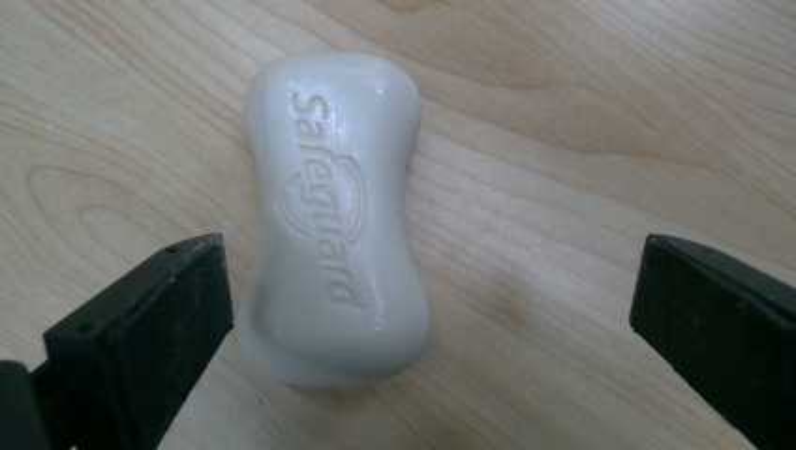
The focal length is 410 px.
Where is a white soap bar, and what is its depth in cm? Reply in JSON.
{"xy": [333, 220], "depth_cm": 10.2}
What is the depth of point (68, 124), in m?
0.135
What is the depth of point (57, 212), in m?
0.131
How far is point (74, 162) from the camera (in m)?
0.134
